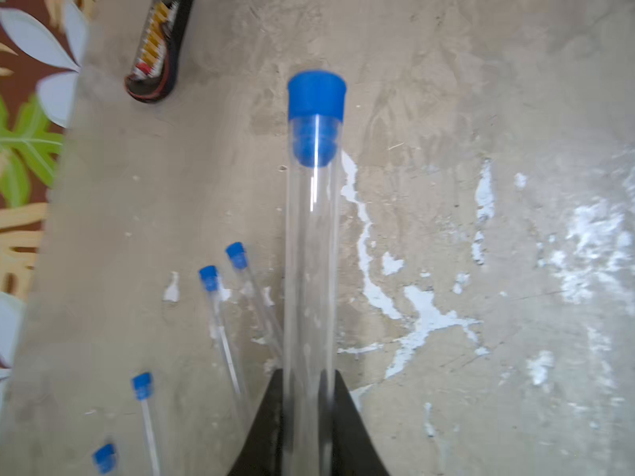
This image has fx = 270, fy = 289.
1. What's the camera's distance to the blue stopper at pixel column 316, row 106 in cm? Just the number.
6.8
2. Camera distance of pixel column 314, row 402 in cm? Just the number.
7.6
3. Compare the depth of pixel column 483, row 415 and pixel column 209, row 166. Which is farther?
pixel column 209, row 166
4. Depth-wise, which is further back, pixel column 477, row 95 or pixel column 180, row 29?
pixel column 180, row 29
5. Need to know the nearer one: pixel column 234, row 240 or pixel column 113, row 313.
pixel column 234, row 240
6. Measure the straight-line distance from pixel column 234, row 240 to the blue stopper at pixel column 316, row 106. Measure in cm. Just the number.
21.1
